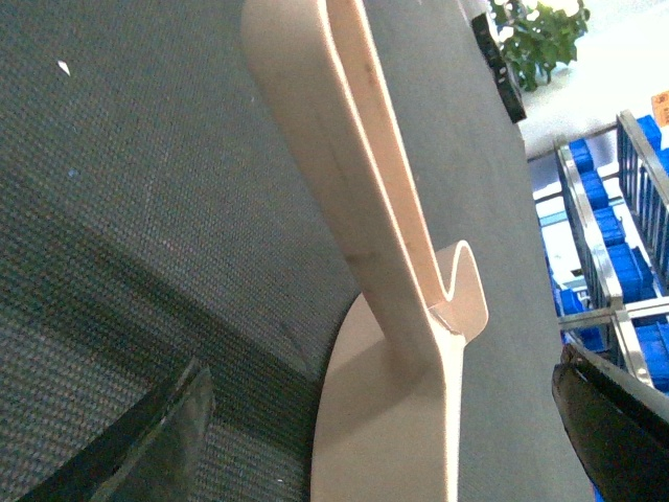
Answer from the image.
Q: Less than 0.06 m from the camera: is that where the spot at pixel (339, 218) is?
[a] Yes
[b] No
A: [b] No
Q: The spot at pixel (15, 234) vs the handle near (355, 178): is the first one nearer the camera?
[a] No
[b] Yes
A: [a] No
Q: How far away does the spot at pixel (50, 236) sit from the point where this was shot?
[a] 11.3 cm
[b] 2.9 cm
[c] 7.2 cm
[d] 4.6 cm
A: [a] 11.3 cm
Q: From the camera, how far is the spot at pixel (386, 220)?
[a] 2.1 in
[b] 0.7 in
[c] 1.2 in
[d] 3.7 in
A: [d] 3.7 in
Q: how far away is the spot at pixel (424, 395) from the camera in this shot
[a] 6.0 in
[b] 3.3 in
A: [a] 6.0 in
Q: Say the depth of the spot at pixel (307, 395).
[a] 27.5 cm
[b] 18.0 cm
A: [b] 18.0 cm
